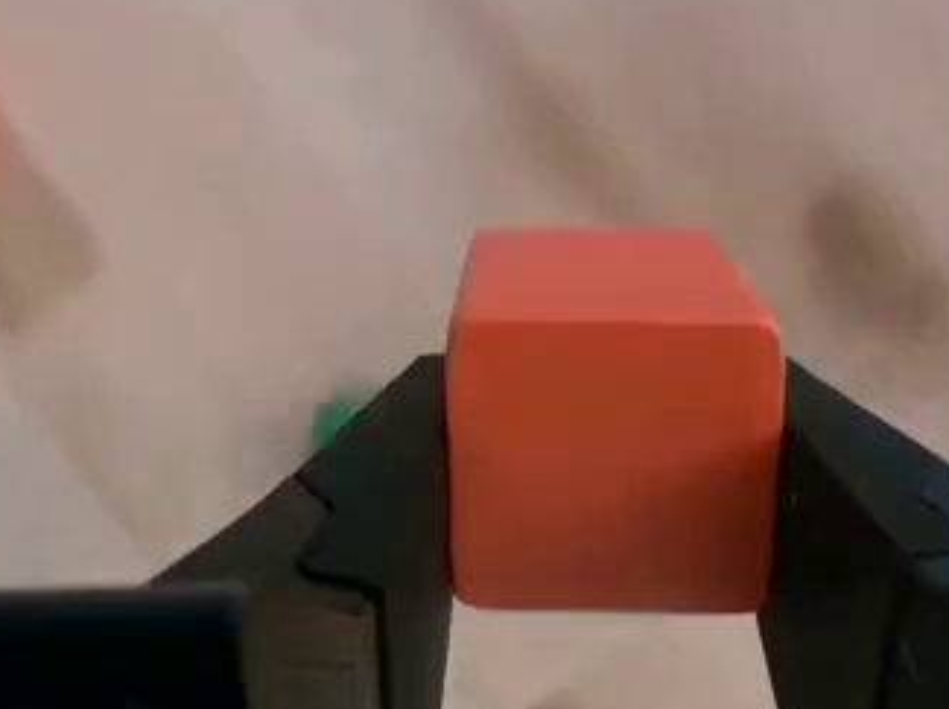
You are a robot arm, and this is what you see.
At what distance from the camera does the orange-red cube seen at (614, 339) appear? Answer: about 8.5 centimeters
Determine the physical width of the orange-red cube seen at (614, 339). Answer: about 3.0 centimeters
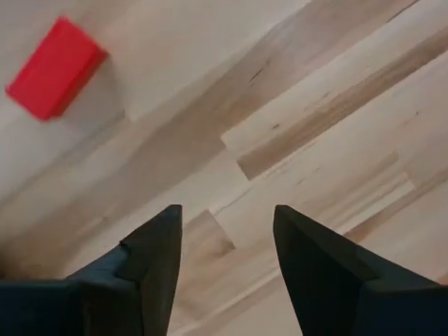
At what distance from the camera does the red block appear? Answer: about 18.4 centimeters
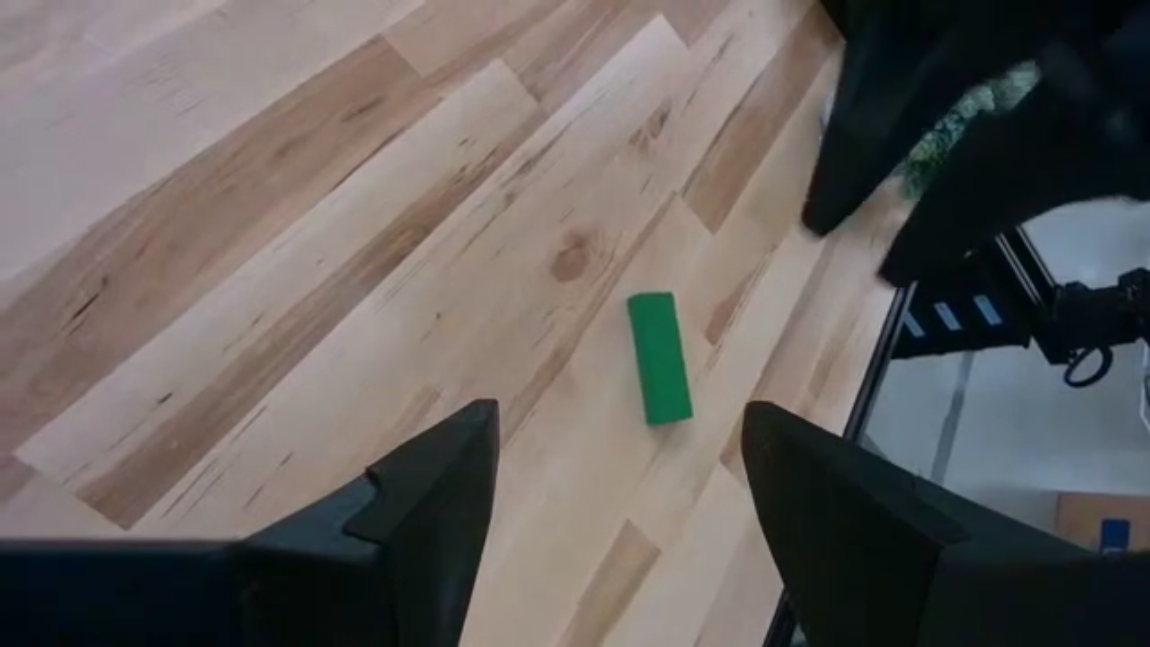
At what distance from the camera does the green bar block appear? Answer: about 34.3 centimeters
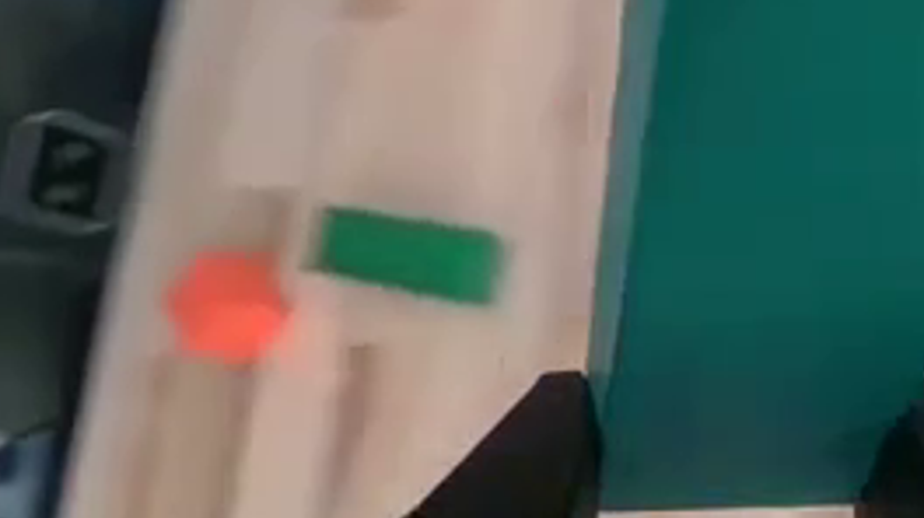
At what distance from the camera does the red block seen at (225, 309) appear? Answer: about 42.5 centimeters
